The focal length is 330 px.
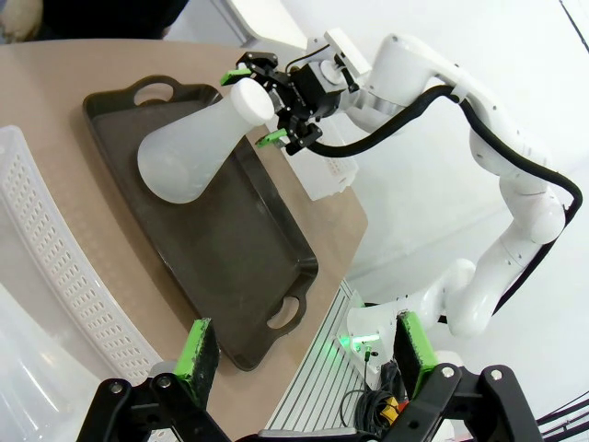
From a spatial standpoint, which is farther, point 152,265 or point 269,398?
point 269,398

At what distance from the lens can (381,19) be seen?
1.174 meters

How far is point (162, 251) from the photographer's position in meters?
0.371

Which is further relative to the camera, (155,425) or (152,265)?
(152,265)

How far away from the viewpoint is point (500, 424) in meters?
0.071

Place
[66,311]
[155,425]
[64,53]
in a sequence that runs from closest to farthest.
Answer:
[155,425] < [66,311] < [64,53]

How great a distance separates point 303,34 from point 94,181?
4.274 feet

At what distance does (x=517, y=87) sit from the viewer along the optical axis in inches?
42.08

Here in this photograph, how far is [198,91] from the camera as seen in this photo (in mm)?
525

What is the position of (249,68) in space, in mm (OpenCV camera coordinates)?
(-59, -209, 409)

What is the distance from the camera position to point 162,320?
0.338m

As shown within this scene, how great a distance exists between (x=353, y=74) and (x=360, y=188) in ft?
3.756

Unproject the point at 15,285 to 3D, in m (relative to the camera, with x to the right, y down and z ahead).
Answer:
(-0.247, 0.053, 0.218)

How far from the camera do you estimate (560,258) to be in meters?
1.110

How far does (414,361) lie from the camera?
0.349ft

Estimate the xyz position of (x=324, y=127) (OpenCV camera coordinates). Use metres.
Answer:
(0.078, -0.253, 0.834)

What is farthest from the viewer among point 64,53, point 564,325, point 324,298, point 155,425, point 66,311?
point 564,325

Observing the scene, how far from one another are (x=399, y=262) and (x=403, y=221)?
0.755ft

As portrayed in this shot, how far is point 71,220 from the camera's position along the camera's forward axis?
28.9 cm

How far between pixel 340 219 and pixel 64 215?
641mm

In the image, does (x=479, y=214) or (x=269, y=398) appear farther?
(x=479, y=214)

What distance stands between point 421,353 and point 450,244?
154.4cm

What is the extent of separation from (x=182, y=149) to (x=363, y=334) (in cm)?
73.8
